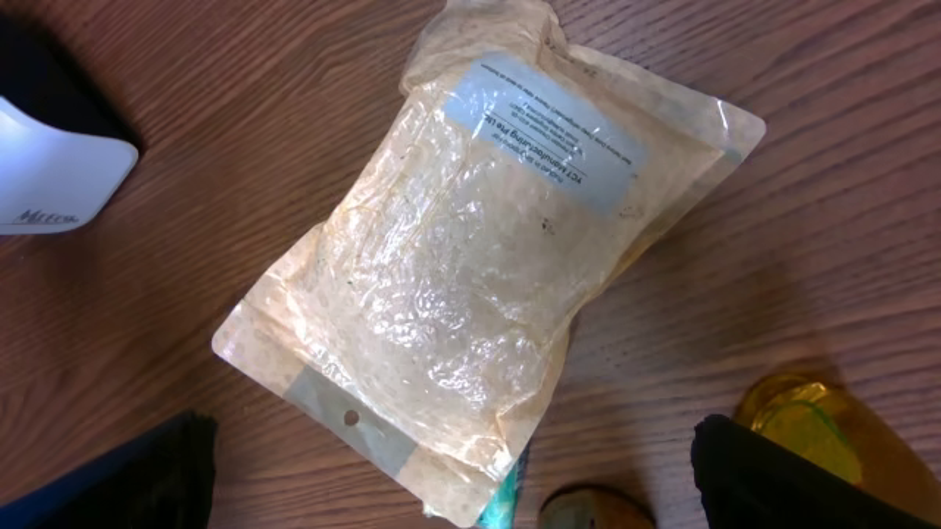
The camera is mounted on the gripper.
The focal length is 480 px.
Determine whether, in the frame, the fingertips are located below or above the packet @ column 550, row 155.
below
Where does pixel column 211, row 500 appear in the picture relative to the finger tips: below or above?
below
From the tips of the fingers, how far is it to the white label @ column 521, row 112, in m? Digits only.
0.129
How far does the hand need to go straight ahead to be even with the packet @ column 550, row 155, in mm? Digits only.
116
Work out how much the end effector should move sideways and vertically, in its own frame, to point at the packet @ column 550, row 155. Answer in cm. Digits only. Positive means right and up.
[3.2, 3.2]
